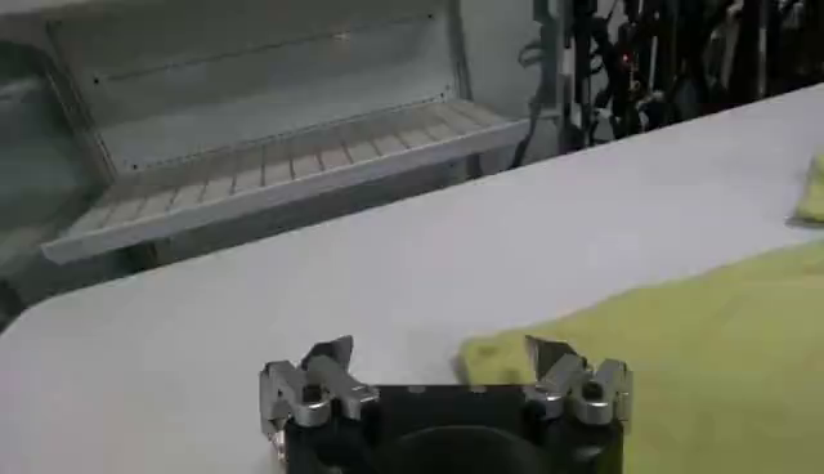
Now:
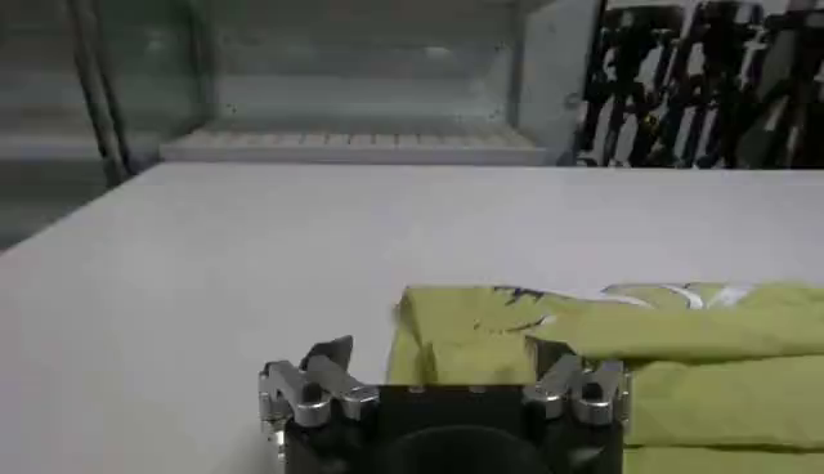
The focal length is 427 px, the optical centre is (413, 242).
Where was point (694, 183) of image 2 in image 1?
[761, 128]
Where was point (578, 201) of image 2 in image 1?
[662, 200]
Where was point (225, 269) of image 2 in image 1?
out of view
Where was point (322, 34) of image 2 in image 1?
[217, 46]
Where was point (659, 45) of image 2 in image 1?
out of view
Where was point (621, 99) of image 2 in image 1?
[583, 44]
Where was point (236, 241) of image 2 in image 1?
out of view
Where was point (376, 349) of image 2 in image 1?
out of view
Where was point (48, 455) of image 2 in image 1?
out of view
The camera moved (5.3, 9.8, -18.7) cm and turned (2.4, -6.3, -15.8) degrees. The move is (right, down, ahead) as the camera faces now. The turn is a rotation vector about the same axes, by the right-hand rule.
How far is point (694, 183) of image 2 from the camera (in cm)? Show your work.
Same point in image 1: (761, 128)
Lens distortion: small
With the camera's turn undone = (761, 128) rotated by (-2.4, 6.3, 15.8) degrees = (863, 251)
Disparity in x = 863 - 694 = 169 px
Pixels from centre = 863 - 413 = 450 px
Depth = (focal length × move right - pixels from centre × move ahead) / disparity = (427 × 5.3 - 450 × (-18.7)) / 169 = (2263.1 - (-8415)) / 169 = 10678.1 / 169 = 63.2 cm
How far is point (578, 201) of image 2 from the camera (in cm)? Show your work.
Same point in image 1: (662, 200)
Lens distortion: small
With the camera's turn undone = (662, 200) rotated by (-2.4, 6.3, 15.8) degrees = (729, 297)
Disparity in x = 729 - 578 = 151 px
Pixels from centre = 729 - 413 = 316 px
Depth = (focal length × move right - pixels from centre × move ahead) / disparity = (427 × 5.3 - 316 × (-18.7)) / 151 = (2263.1 - (-5909.2)) / 151 = 8172.3 / 151 = 54.1 cm
